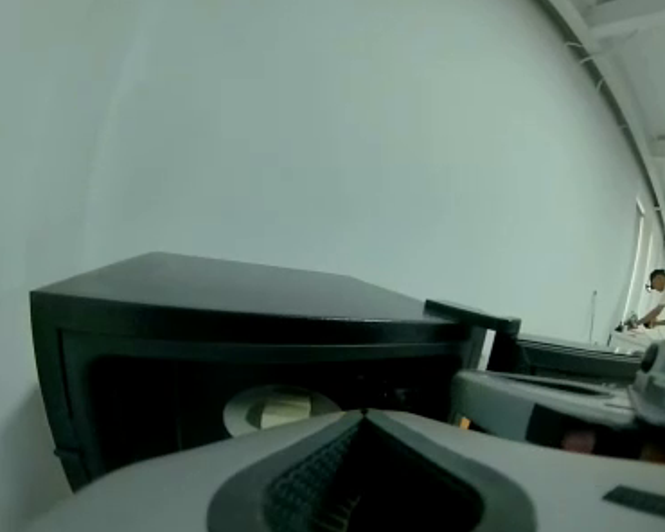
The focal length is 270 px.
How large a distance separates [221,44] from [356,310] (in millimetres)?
705

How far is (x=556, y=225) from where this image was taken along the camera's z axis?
43.32 inches

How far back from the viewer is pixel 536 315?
1121mm

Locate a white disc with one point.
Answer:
(275, 405)

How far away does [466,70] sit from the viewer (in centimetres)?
79.2

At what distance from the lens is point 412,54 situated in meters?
0.71

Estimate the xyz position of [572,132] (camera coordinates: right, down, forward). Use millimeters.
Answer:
(1311, -780, 1101)

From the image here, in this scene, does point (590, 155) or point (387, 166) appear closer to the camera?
point (387, 166)

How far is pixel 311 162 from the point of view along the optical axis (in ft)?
2.14

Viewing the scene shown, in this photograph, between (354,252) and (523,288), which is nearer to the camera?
(354,252)

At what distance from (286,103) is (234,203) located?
275 millimetres

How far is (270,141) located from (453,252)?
65.5cm

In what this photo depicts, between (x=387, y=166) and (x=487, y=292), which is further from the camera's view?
(x=487, y=292)

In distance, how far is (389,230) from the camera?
756mm

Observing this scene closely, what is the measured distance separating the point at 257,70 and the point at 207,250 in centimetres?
44.1

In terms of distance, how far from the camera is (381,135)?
71.0cm

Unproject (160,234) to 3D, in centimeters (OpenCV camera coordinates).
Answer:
(-37.4, -7.1, 54.9)

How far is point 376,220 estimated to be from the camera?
0.74 metres
